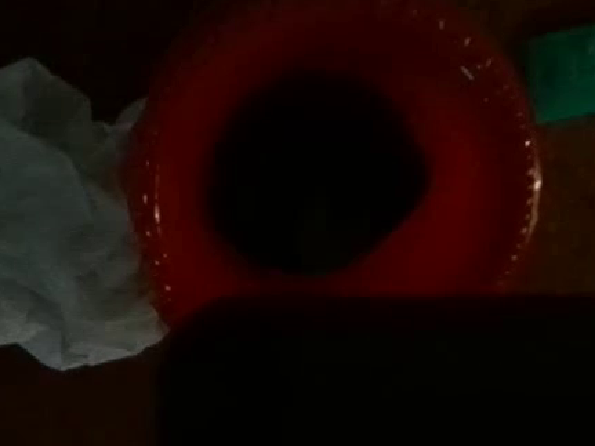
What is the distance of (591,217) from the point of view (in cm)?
42.3

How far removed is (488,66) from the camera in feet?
1.119

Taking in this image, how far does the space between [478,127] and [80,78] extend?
148mm

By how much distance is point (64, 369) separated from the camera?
0.404 meters

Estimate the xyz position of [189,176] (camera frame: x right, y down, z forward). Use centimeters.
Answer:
(-4.0, -1.7, 37.4)

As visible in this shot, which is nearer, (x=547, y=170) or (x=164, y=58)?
(x=164, y=58)

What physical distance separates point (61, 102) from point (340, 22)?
0.369 feet

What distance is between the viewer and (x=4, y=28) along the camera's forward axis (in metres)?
0.379

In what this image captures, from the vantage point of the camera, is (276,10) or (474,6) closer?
(276,10)

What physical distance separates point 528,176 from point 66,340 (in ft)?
0.615

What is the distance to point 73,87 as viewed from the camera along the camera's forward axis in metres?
0.386

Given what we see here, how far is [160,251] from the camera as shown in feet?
1.170

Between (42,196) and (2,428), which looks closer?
(42,196)

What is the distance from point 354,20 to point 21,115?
0.424ft

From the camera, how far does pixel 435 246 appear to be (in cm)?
38.6

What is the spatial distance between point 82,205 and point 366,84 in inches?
4.53

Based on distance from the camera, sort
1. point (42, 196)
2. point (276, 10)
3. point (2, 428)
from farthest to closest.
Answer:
point (2, 428)
point (42, 196)
point (276, 10)

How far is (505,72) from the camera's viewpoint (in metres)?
0.344

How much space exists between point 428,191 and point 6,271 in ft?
0.536

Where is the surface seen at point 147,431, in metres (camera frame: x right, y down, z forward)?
(-0.064, 0.089, 0.422)

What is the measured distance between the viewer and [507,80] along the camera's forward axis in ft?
1.126

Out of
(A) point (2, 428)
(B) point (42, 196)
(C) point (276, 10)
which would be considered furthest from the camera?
(A) point (2, 428)

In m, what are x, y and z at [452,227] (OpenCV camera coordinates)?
(0.057, 0.002, 0.379)
